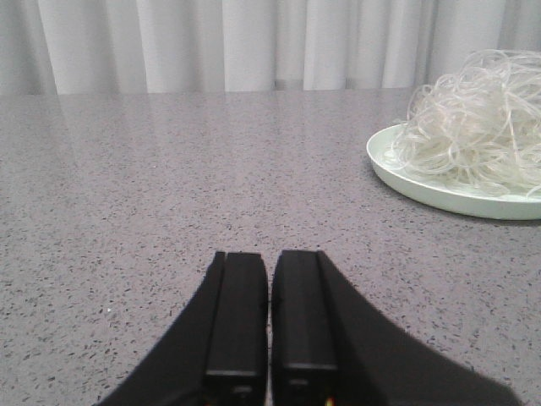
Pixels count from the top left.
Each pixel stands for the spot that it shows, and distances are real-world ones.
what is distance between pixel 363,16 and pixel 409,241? 507 mm
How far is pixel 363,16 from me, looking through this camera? 671 mm
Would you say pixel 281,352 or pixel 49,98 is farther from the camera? pixel 49,98
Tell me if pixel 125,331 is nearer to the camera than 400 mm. yes
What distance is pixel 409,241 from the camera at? 272 mm
